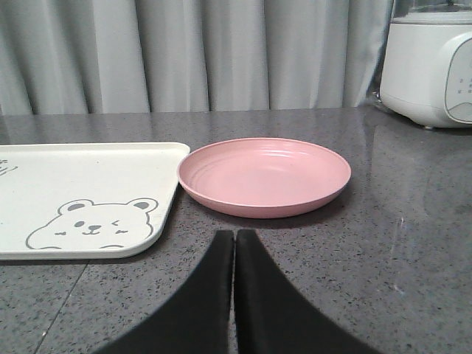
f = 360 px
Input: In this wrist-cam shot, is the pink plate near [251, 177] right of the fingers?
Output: Yes.
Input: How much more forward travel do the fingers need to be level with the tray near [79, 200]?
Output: 0.267 meters.
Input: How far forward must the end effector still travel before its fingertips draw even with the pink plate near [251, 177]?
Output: 0.311 meters.
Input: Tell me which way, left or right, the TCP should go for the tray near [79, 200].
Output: Left.
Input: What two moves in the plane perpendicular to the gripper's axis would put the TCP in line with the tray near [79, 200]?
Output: Left by 0.172 meters, down by 0.112 meters.
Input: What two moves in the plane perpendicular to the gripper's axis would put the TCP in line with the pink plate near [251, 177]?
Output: Right by 0.022 meters, down by 0.104 meters.
